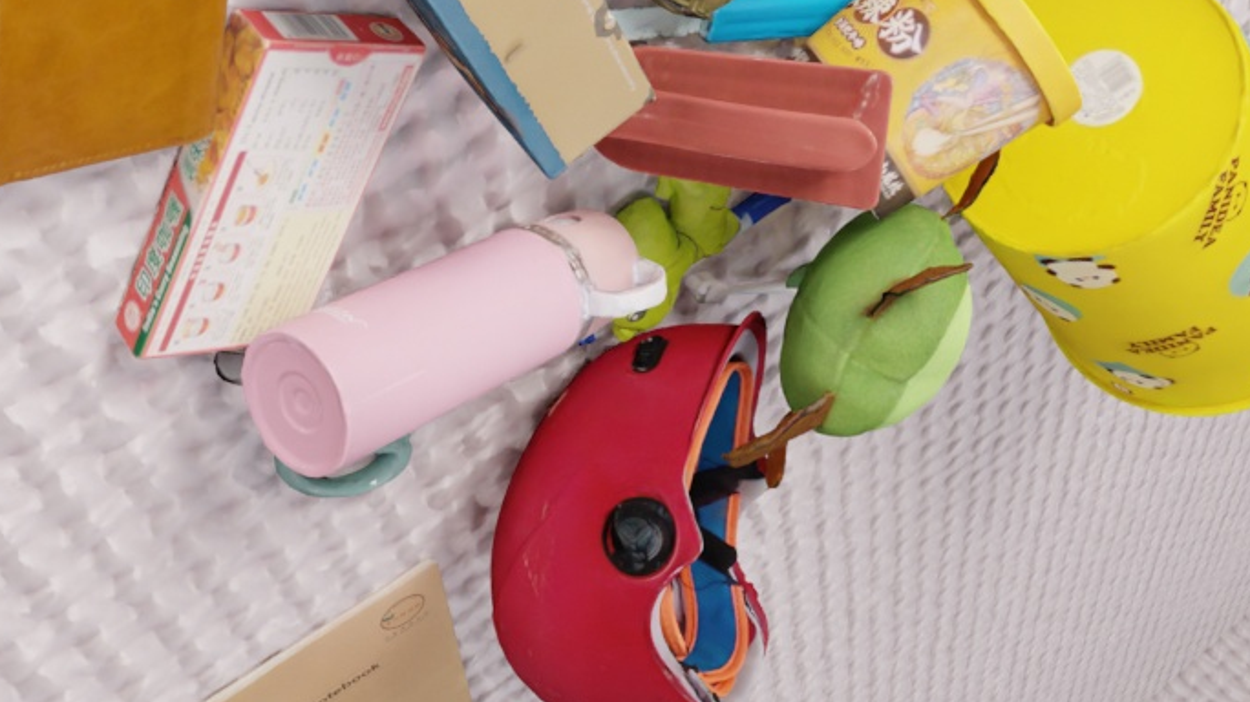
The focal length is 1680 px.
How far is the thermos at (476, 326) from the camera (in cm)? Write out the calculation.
Opposite edges: (257, 428), (632, 240)
Actual size across the view ≈ 18.8 cm
Size in the image = √((632 − 257)² + (428 − 240)²) = 419 px
Depth = focal length × actual size ÷ size in the image = 1680 × 18.8 ÷ 419 = 75.4 cm
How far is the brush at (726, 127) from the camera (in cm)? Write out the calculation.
Opposite edges: (595, 144), (881, 184)
Actual size across the view ≈ 13.1 cm
Size in the image = √((881 − 595)² + (184 − 144)²) = 289 px
Depth = focal length × actual size ÷ size in the image = 1680 × 13.1 ÷ 289 = 76.2 cm
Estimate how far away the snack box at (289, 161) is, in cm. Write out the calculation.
Opposite edges: (338, 13), (201, 353)
Actual size across the view ≈ 14.7 cm
Size in the image = √((338 − 201)² + (353 − 13)²) = 367 px
Depth = focal length × actual size ÷ size in the image = 1680 × 14.7 ÷ 367 = 67.3 cm
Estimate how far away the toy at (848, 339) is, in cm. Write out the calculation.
Opposite edges: (996, 153), (735, 467)
Actual size across the view ≈ 21.4 cm
Size in the image = √((996 − 735)² + (467 − 153)²) = 408 px
Depth = focal length × actual size ÷ size in the image = 1680 × 21.4 ÷ 408 = 88.1 cm
